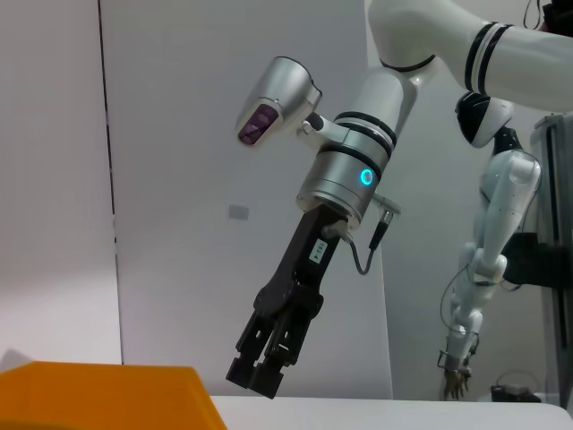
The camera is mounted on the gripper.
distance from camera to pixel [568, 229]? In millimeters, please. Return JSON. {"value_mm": 1789}
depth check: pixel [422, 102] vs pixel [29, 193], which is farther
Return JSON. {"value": "pixel [422, 102]"}
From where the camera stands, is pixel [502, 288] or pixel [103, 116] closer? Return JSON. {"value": "pixel [103, 116]"}
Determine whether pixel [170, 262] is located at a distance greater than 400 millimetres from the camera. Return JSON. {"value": true}
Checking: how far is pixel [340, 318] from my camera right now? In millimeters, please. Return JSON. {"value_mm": 762}
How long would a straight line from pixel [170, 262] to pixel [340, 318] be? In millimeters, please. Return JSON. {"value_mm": 262}
